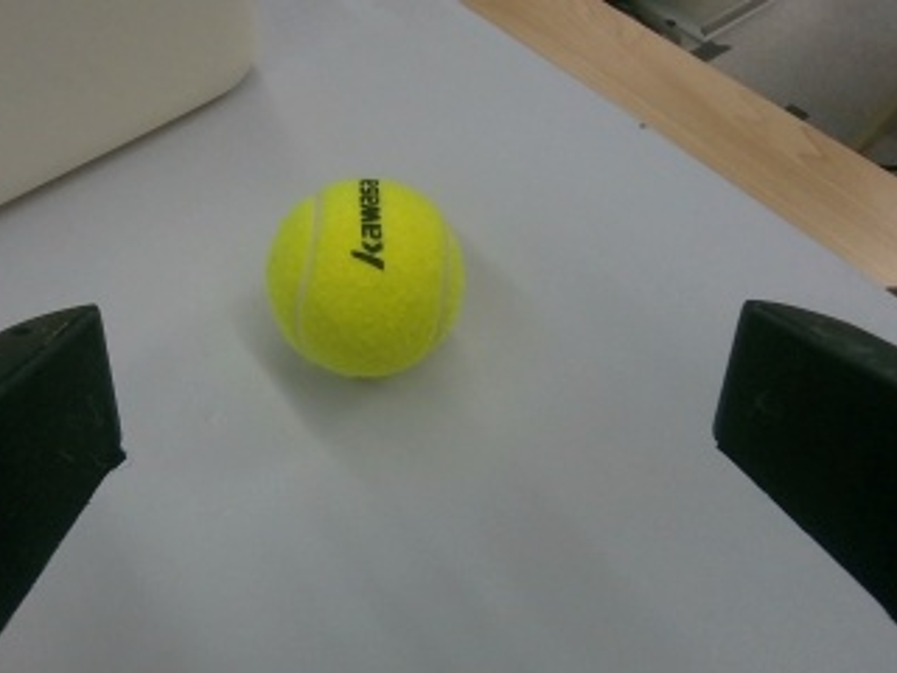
Prompt: Making a two-panel strip of the yellow tennis ball and the wooden strip arranged as they are in the photo, which panel goes on the left, the yellow tennis ball or the wooden strip?
Response: the yellow tennis ball

Prompt: With scissors working down from the picture's top, which of the wooden strip or the yellow tennis ball do they reach first?
Response: the wooden strip

Prompt: If the arm must grab whichever item is horizontally nearer the left edge of the image, which does it take, the yellow tennis ball or the wooden strip?
Response: the yellow tennis ball

